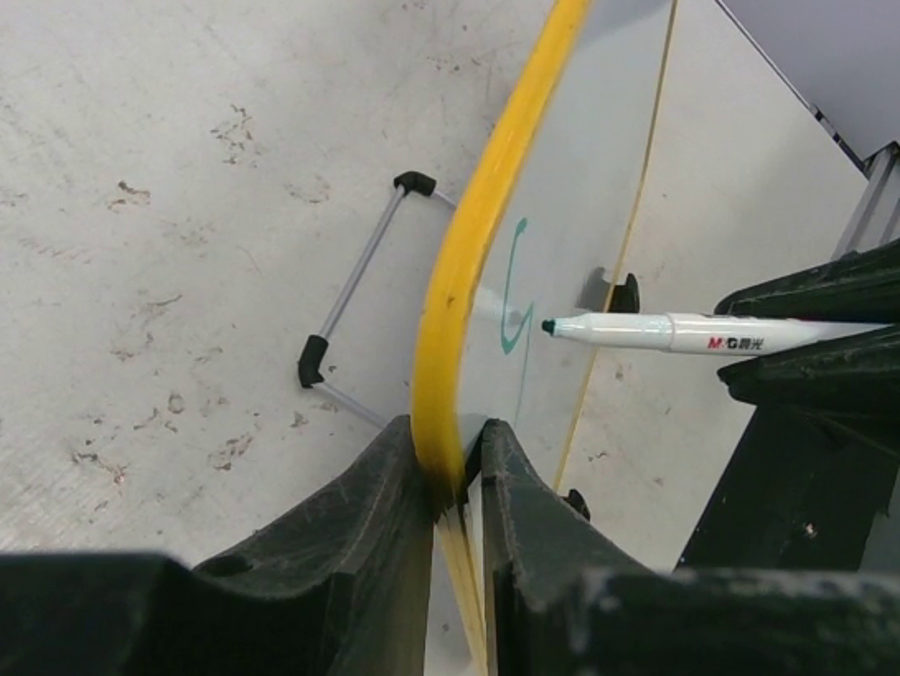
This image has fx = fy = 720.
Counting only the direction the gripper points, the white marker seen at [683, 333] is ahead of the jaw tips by 3cm.
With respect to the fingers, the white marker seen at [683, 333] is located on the right.
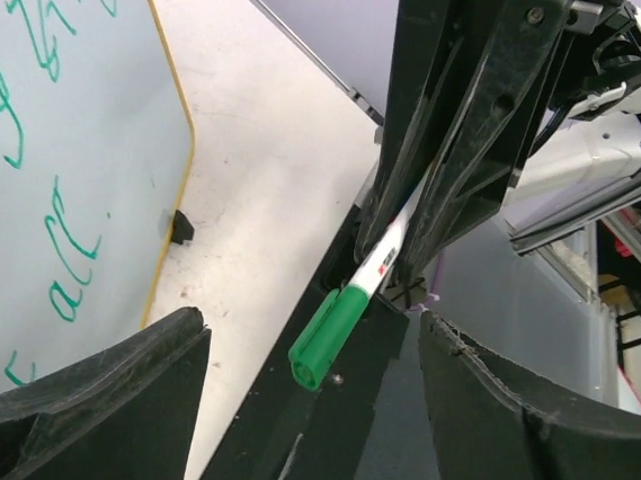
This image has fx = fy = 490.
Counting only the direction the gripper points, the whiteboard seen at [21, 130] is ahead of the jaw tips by 11cm.
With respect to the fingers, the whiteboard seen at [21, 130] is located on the left.
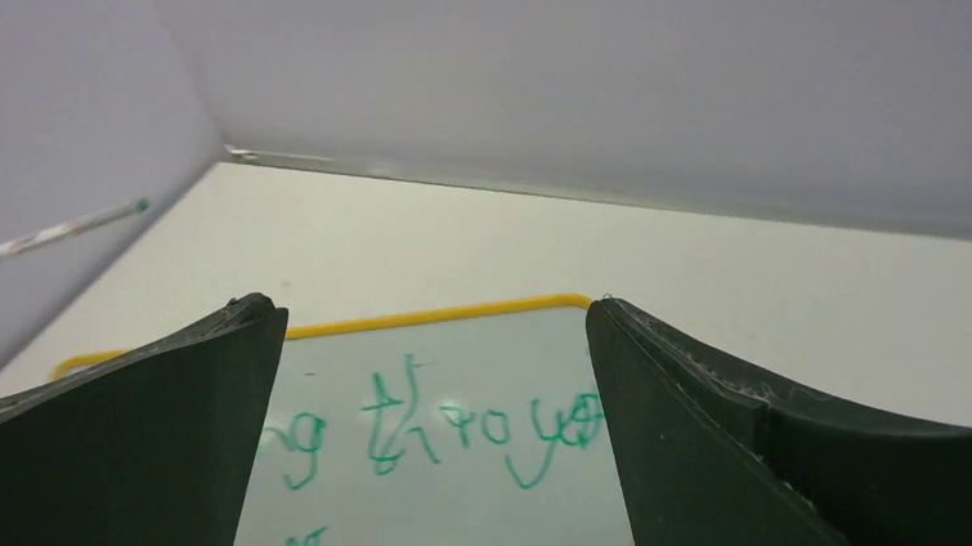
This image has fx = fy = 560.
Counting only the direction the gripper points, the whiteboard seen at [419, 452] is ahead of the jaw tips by 3cm.
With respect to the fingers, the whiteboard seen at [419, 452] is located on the left.
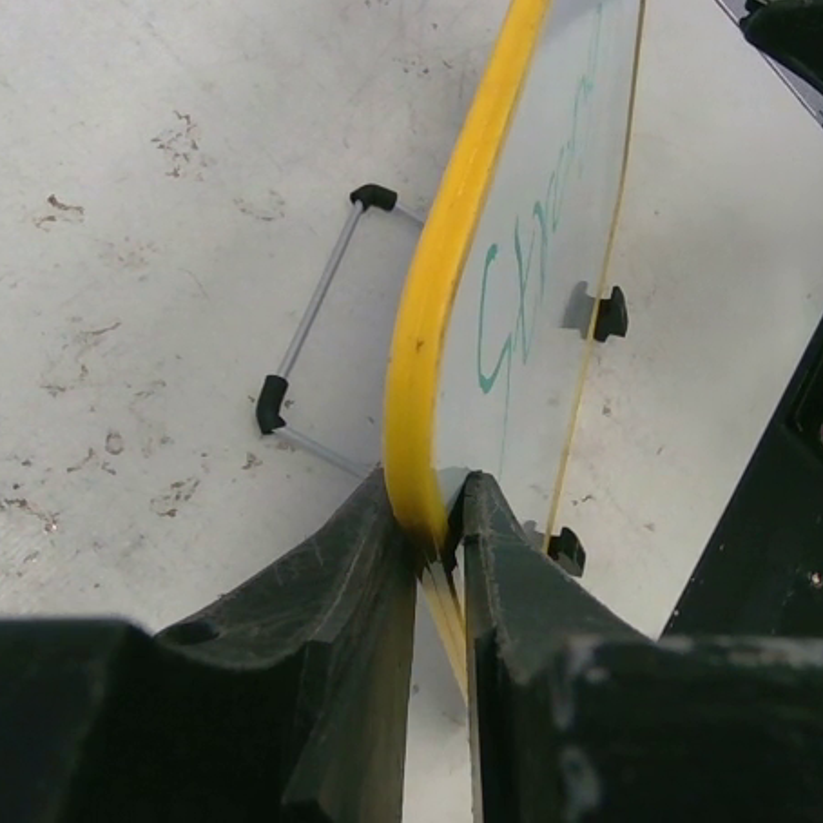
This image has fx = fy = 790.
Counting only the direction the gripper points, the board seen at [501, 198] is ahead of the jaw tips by 3cm.
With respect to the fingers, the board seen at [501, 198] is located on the right.
